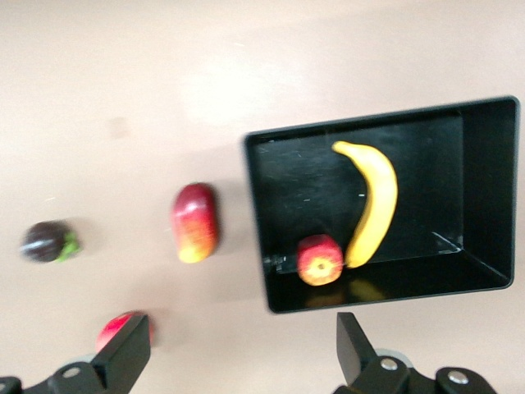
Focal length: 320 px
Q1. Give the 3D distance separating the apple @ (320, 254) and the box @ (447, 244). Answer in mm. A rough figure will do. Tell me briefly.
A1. Close to 217 millimetres.

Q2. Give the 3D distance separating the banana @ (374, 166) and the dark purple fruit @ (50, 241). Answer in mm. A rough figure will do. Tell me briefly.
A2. Close to 482 millimetres.

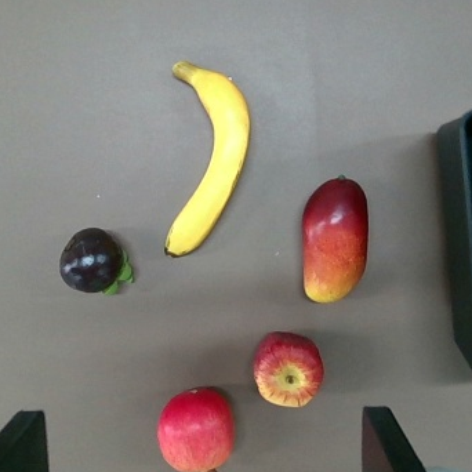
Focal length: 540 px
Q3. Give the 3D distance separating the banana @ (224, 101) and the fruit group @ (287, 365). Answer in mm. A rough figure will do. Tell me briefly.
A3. Close to 254 millimetres.

